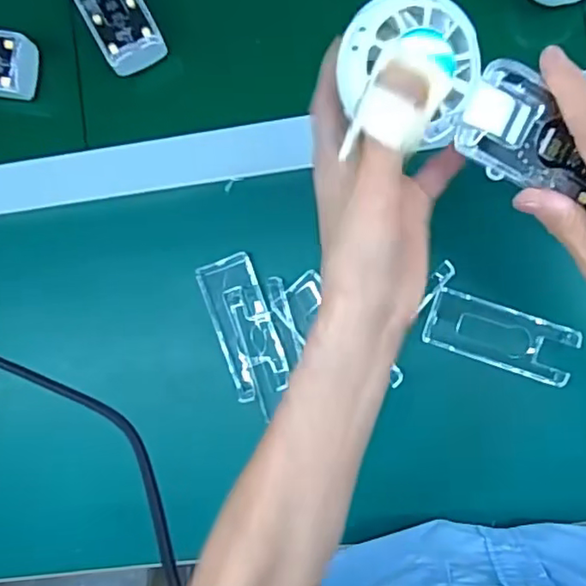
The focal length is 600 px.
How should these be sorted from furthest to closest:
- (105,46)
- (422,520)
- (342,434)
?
(105,46)
(422,520)
(342,434)

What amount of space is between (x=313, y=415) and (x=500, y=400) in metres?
0.216

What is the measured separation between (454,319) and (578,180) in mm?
175

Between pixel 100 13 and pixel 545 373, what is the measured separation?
16.89 inches

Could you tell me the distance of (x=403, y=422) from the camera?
442 mm

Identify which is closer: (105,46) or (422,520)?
(422,520)

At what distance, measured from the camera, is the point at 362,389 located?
0.283 m

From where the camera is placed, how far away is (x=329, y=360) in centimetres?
27.4

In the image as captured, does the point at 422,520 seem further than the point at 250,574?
Yes

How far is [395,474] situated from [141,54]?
374 millimetres

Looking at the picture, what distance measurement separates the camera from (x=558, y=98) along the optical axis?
0.261 m

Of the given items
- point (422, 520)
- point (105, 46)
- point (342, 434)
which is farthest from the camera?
point (105, 46)

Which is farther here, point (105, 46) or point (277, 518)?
point (105, 46)

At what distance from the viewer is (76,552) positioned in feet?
1.865

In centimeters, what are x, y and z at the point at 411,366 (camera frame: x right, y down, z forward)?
(9.4, 5.8, 44.4)

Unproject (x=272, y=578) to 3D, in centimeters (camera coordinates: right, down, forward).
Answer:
(-0.8, 14.5, 29.2)

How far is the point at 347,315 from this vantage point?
26.5 centimetres

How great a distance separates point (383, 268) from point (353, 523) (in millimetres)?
244

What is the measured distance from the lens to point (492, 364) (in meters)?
0.438

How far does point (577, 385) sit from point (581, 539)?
10.9cm

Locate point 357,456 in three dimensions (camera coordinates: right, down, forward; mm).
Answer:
(36, 86, 300)

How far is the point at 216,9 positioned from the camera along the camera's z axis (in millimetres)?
780

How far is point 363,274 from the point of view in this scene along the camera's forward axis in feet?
0.853
